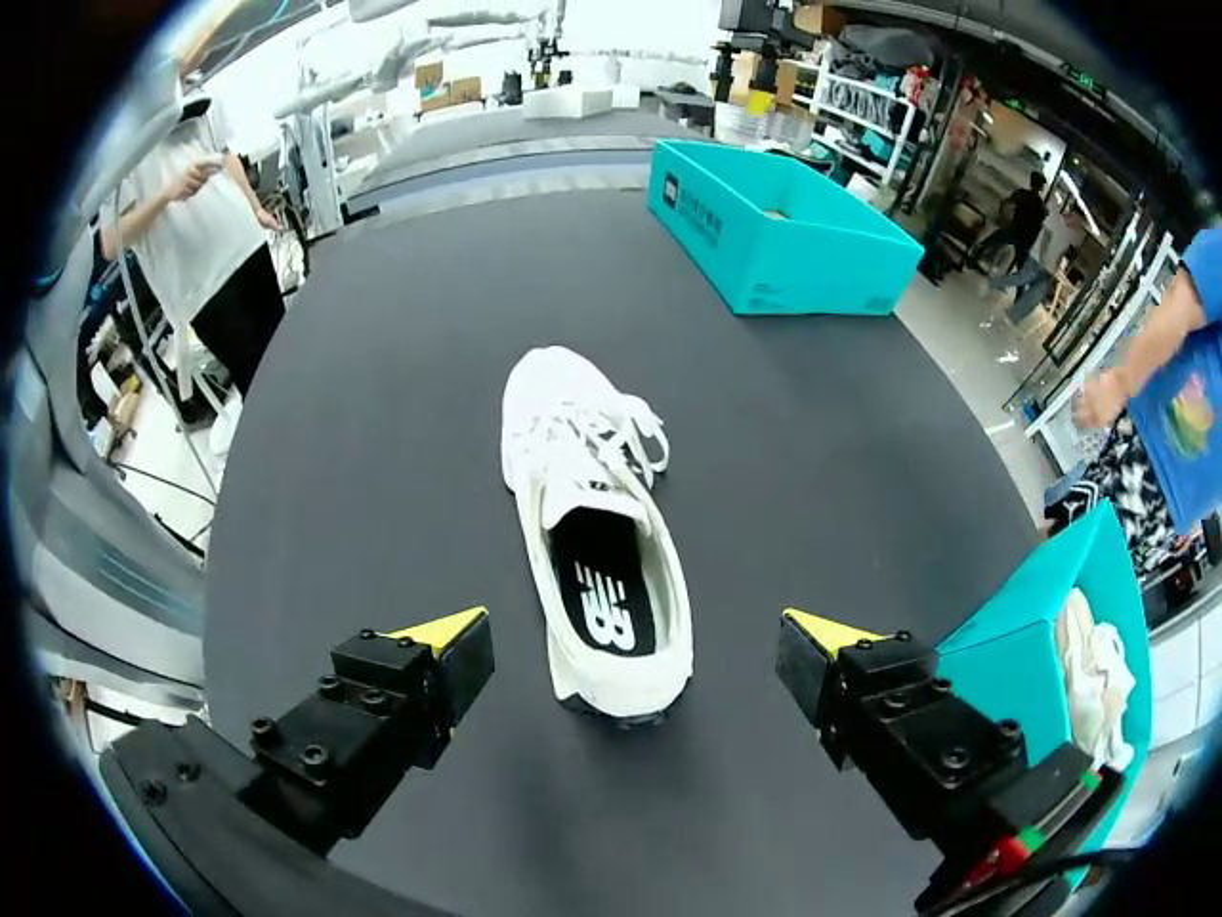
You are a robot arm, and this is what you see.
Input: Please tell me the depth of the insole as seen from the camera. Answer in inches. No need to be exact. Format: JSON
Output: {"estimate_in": 10}
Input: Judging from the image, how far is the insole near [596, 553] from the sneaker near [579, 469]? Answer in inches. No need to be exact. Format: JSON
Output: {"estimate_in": 3}
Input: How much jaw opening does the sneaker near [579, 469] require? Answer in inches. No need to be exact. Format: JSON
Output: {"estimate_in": 3}
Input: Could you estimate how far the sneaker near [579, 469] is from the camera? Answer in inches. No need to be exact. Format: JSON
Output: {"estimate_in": 8}
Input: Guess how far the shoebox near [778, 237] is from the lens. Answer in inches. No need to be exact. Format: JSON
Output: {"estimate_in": 14}
